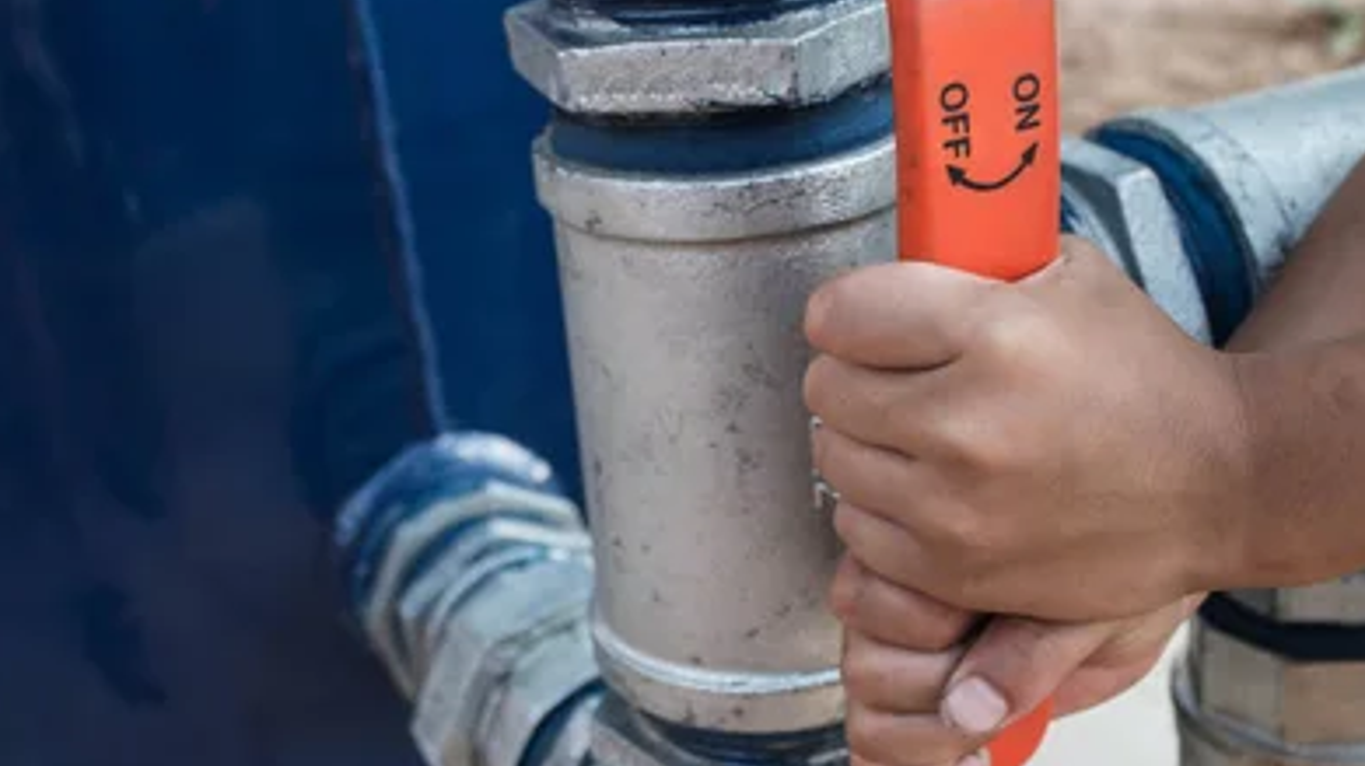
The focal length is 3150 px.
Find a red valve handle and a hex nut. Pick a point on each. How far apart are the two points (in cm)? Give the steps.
Red valve handle: at (971, 103), depth ≈ 67.6 cm
Hex nut: at (698, 57), depth ≈ 72.0 cm
Offset in the image plane ≈ 5.8 cm
Depth offset = 72.0 - 67.6 = 4.4 cm
Straight-line distance = sqrt(offset in the image plane^2 + depth offset^2) = sqrt(5.8^2 + 4.4^2) = 7.3 cm
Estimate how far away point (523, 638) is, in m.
0.939
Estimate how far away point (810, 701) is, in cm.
78.8
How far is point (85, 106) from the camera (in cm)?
93.3
